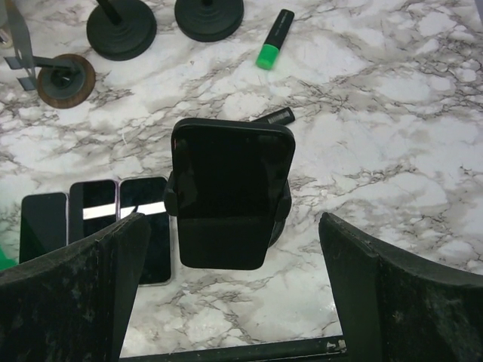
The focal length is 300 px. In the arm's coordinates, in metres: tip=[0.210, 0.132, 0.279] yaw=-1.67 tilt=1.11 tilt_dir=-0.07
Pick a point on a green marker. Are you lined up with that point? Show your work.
Green marker: pixel (272, 45)
Where the gripper would land if lowered straight down: (242, 232)
Error right in the picture ≈ 0.035 m
Error up in the picture ≈ 0.293 m
Picture right, in the arm's axes = (cos(yaw), sin(yaw)) = (cos(-1.67), sin(-1.67)) = (-0.099, -0.995)
Picture up, in the arm's axes = (-sin(yaw), cos(yaw)) = (0.995, -0.099)
Move = error right · picture right + error up · picture up = 0.035 · (-0.099, -0.995) + 0.293 · (0.995, -0.099) = (0.288, -0.064) m
Goal = tip + move = (0.210, 0.132) + (0.288, -0.064) = (0.498, 0.068) m
Distance to move = √(0.288² + (-0.064)²) = 0.295 m
Lined up (within 0.02 m)? 0.295 ≥ 0.02, so no
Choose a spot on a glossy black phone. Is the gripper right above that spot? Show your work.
Glossy black phone: pixel (93, 199)
Where the gripper would land if lowered straight down: (242, 232)
Error right in the picture ≈ -0.227 m
Error up in the picture ≈ 0.064 m
Picture right, in the arm's axes = (cos(yaw), sin(yaw)) = (cos(-1.67), sin(-1.67)) = (-0.099, -0.995)
Picture up, in the arm's axes = (-sin(yaw), cos(yaw)) = (0.995, -0.099)
Move = error right · picture right + error up · picture up = -0.227 · (-0.099, -0.995) + 0.064 · (0.995, -0.099) = (0.086, 0.220) m
Goal = tip + move = (0.210, 0.132) + (0.086, 0.220) = (0.296, 0.352) m
Distance to move = √(0.086² + 0.220²) = 0.236 m
Lined up (within 0.02 m)? 0.236 ≥ 0.02, so no
